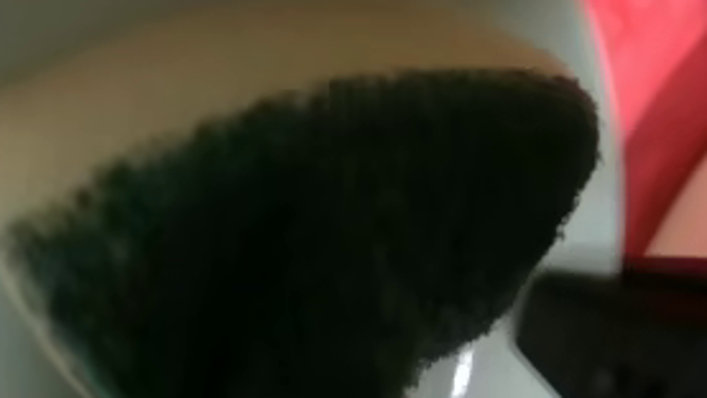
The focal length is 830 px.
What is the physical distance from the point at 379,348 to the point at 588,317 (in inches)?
2.18

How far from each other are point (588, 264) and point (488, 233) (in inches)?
2.07

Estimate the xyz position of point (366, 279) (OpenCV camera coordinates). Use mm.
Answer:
(1, 7, 73)

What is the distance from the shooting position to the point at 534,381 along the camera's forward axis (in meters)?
0.152

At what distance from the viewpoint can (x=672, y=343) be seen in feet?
0.367

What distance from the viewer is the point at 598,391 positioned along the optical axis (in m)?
0.123

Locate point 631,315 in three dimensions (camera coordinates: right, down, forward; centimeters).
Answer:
(3.8, 1.6, 11.5)

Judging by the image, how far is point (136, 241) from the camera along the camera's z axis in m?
0.071

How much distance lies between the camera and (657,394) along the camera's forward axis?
12.1cm

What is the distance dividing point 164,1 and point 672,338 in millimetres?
78

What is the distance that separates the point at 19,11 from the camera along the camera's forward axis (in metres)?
0.076

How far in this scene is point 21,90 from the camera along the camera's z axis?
3.03 inches

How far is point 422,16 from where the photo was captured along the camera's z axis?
0.371 ft

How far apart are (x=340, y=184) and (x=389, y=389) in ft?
0.063

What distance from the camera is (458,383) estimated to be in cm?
15.0

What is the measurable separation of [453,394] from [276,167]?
0.090 meters

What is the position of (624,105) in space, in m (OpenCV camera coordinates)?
(0.054, -0.019, 0.165)
